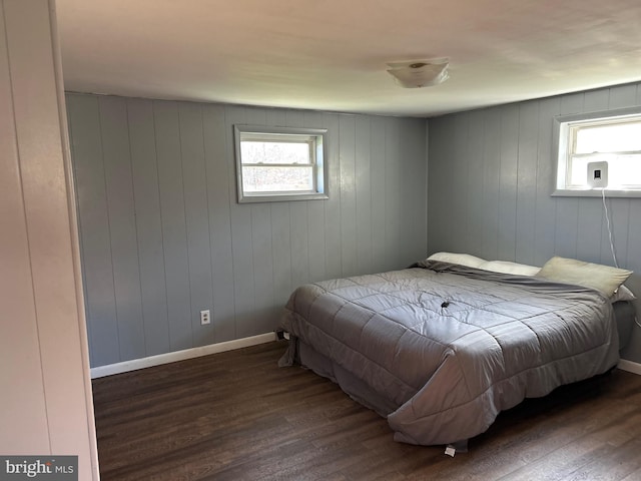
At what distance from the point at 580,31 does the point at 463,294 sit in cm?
188

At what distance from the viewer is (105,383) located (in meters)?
3.26

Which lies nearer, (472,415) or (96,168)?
(472,415)

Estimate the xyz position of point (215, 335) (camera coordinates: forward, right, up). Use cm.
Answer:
(382, -92, -83)

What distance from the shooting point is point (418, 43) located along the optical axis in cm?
209

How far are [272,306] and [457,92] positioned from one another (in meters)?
2.40

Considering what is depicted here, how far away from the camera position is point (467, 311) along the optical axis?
2857 mm

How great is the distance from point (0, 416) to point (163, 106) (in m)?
2.84

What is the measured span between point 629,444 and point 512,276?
57.0 inches

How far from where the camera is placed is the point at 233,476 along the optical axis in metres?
2.19

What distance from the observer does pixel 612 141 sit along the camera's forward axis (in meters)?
3.37

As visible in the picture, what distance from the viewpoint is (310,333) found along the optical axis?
326cm

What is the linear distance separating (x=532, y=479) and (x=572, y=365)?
2.85 feet

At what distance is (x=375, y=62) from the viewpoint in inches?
95.0

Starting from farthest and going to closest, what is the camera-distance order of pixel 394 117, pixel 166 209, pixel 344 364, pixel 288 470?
pixel 394 117 → pixel 166 209 → pixel 344 364 → pixel 288 470

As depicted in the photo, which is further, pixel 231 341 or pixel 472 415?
pixel 231 341

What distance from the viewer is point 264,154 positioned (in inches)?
157

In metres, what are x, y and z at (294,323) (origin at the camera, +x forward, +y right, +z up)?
(3.47, -0.20, -0.66)

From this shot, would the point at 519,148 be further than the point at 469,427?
Yes

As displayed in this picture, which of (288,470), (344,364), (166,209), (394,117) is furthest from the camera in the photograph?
(394,117)

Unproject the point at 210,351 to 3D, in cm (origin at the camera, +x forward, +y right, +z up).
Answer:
(379, -95, -96)

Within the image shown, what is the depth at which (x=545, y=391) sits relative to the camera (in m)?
2.54

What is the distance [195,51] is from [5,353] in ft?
5.50
